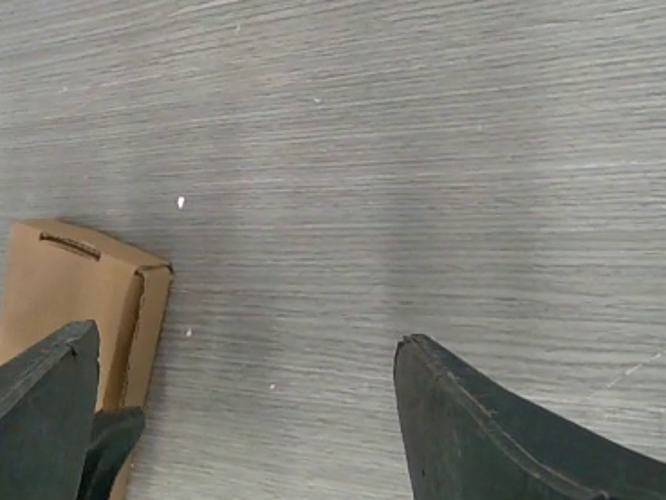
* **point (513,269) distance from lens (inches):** 10.8
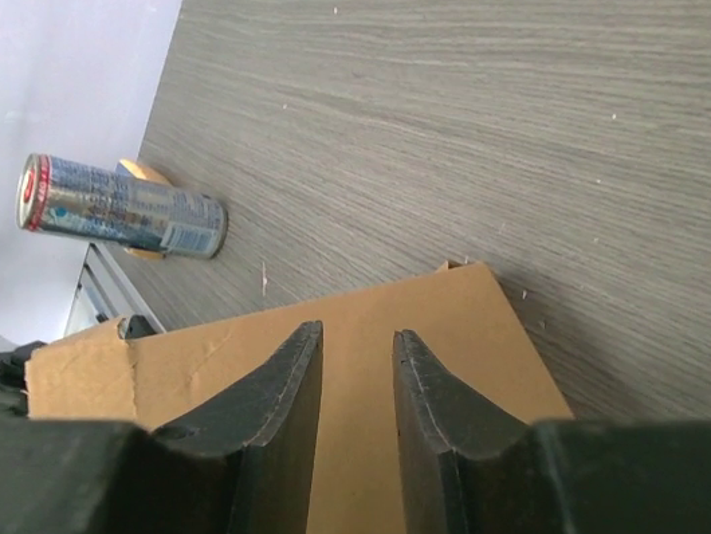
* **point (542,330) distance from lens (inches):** 8.3
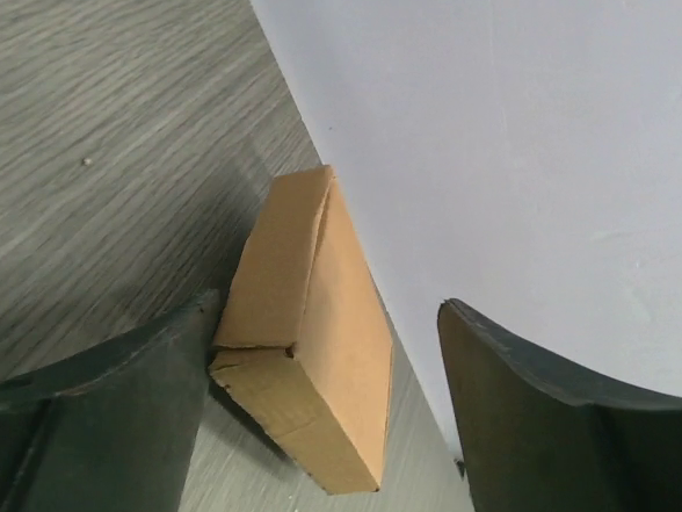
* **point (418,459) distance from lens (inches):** 14.5
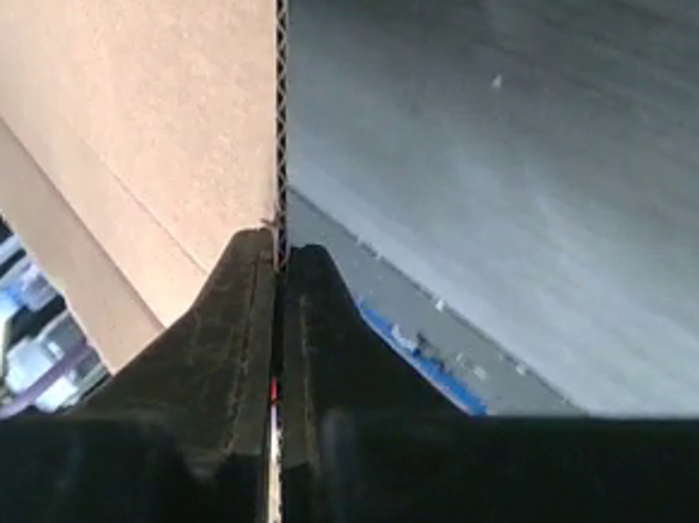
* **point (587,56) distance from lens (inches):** 4.2
